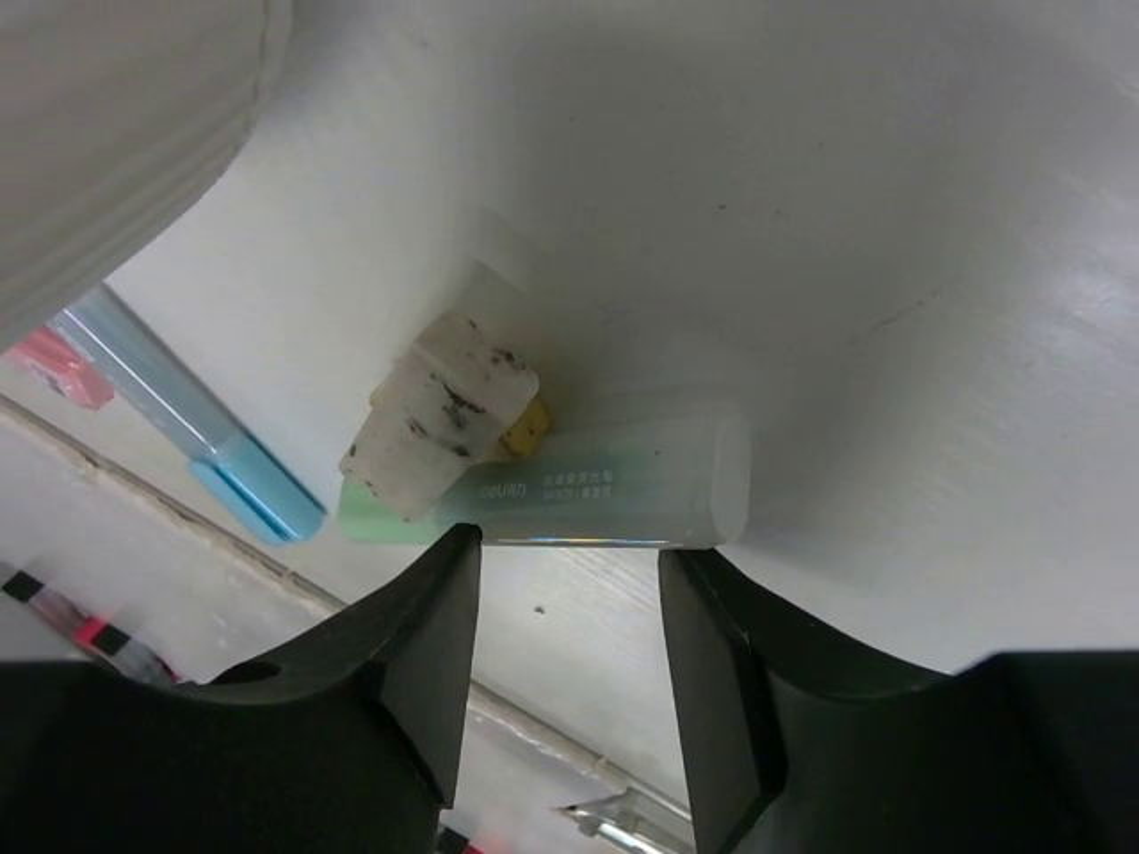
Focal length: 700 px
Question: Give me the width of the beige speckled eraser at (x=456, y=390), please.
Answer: 0.022 m

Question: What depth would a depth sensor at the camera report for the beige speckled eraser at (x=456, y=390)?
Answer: 0.120 m

